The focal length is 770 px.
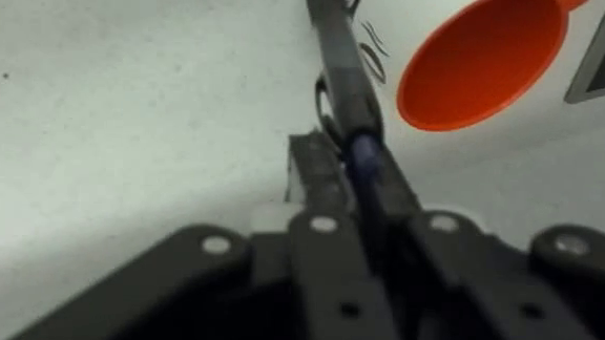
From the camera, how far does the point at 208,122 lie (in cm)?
44.8

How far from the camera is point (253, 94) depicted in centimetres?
44.5

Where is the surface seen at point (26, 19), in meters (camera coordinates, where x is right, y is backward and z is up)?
(-0.127, -0.338, 0.069)

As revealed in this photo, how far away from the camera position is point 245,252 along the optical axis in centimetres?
12.1

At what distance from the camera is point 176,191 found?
19.01 inches

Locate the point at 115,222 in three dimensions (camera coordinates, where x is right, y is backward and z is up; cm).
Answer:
(-11.9, -48.1, -3.4)

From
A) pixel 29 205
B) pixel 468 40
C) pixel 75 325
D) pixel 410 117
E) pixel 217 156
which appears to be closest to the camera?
pixel 75 325

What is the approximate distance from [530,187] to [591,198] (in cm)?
4.6

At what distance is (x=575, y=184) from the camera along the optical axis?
24.82 inches

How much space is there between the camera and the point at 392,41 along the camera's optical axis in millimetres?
331

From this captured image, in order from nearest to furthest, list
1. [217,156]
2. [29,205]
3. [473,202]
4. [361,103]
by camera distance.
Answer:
[361,103]
[29,205]
[217,156]
[473,202]

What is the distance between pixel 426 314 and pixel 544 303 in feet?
0.091

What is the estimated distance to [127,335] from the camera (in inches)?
3.94

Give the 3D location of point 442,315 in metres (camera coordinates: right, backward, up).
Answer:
(0.020, -0.117, -0.021)

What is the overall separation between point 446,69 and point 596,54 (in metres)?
0.219

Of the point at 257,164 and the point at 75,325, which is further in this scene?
the point at 257,164

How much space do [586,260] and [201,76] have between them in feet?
1.029

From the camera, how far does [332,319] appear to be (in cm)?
9.9

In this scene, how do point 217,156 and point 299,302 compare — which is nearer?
point 299,302

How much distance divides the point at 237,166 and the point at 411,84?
0.155 meters

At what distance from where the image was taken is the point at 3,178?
16.11 inches

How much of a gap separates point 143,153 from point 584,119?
0.360m

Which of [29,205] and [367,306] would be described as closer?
[367,306]
